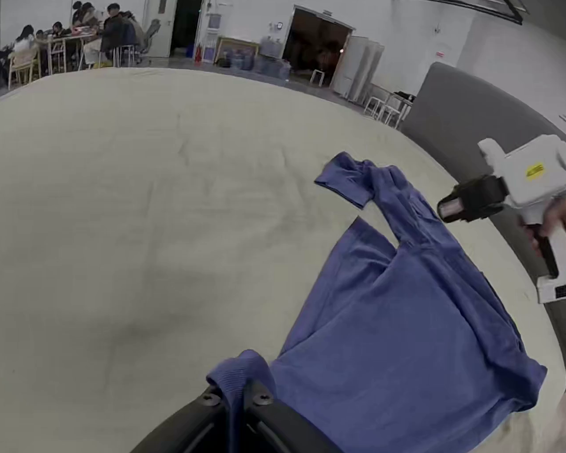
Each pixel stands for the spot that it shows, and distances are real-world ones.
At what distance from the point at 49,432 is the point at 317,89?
7.092m

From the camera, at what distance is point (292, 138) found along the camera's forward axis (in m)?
0.526

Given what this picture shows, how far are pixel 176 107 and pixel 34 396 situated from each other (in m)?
0.582

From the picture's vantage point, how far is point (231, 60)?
200.45 inches

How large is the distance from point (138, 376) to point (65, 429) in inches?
2.53

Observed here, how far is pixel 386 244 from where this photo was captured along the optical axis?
0.332 metres

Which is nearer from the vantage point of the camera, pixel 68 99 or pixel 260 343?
pixel 260 343

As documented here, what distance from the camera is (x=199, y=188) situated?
29.1 centimetres

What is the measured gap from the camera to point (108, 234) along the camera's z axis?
19.6cm

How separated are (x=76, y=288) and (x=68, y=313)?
0.024 meters

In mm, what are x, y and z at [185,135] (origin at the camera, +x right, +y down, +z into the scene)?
(-159, -162, 396)

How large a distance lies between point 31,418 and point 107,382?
0.213 ft

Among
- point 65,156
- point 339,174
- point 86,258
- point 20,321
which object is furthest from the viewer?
point 339,174

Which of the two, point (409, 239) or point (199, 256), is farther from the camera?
point (409, 239)

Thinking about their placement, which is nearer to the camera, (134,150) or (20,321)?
(20,321)

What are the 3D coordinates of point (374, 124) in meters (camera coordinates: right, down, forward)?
(0.451, -0.495, 1.134)

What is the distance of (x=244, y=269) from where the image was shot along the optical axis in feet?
0.723

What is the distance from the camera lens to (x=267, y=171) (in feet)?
1.226

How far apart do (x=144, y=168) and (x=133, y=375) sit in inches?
10.18

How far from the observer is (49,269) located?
0.482ft

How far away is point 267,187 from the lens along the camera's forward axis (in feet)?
1.109

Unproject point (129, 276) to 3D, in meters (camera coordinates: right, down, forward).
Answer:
(-0.123, 0.037, 0.174)

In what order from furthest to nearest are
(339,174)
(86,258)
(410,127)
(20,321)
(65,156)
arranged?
(410,127) > (339,174) > (65,156) > (86,258) > (20,321)
